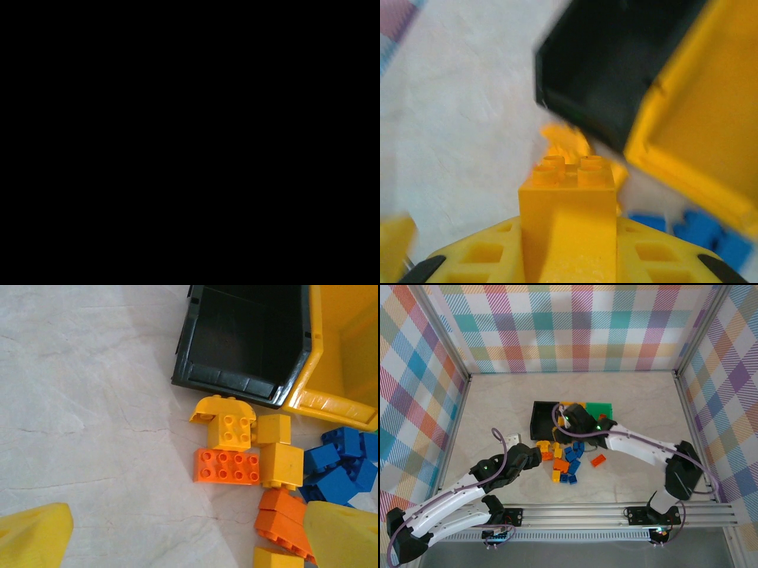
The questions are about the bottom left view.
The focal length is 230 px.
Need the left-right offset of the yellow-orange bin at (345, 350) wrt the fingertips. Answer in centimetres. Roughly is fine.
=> 22 centimetres to the right, approximately.
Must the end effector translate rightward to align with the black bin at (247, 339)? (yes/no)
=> Yes
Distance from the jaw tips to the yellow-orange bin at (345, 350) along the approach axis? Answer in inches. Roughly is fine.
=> 10 inches ahead.
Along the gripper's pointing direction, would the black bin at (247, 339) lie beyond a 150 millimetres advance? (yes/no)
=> Yes
